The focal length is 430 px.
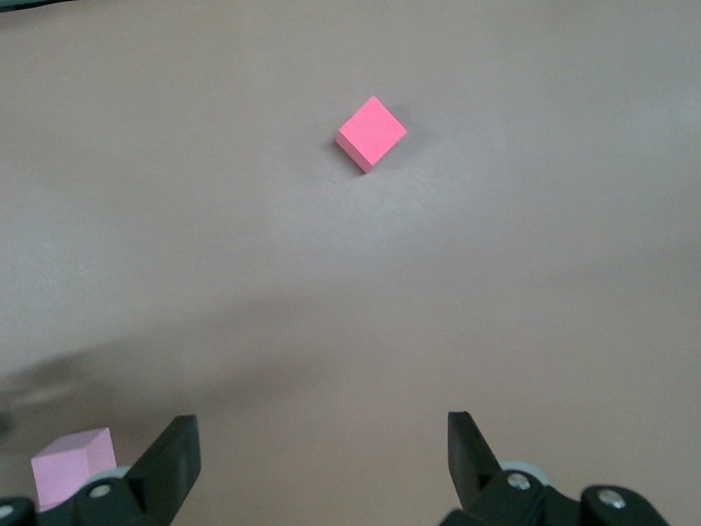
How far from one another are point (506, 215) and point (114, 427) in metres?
0.603

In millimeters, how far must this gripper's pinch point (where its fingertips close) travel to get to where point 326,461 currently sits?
477

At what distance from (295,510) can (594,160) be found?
642mm

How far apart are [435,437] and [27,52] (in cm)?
73.0

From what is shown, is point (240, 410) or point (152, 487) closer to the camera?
point (152, 487)

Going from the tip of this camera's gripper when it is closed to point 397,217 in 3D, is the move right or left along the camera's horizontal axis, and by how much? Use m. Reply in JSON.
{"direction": "right", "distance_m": 0.070}

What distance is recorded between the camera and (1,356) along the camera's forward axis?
0.544 metres

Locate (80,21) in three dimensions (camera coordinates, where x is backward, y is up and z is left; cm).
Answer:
(-52.2, 30.3, 33.9)

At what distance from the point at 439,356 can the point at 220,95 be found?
17.84 inches

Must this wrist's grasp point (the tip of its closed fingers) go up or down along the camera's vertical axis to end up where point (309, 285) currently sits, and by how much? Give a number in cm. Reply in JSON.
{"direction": "up", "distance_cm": 3.2}

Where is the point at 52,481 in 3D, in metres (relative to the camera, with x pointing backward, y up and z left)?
(-0.492, -0.254, 0.353)

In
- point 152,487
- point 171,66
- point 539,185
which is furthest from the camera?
point 539,185

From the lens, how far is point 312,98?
55.0cm

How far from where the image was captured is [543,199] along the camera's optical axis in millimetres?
583

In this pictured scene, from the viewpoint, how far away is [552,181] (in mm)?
582

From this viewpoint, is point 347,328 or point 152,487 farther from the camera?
point 347,328

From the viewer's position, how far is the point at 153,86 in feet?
1.752

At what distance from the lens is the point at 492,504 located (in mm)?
96

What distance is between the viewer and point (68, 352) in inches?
21.67

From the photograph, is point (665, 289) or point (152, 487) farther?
point (665, 289)

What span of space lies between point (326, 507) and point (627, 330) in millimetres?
499

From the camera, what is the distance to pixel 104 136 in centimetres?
53.4

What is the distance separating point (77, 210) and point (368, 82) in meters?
0.411

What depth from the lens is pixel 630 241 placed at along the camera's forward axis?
0.597 meters

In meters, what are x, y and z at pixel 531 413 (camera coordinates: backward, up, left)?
(-0.606, -0.214, -0.257)

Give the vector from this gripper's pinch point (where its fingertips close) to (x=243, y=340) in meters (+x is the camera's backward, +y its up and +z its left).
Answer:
(-0.404, -0.041, 0.136)

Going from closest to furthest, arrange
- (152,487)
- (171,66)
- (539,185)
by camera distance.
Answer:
(152,487)
(171,66)
(539,185)
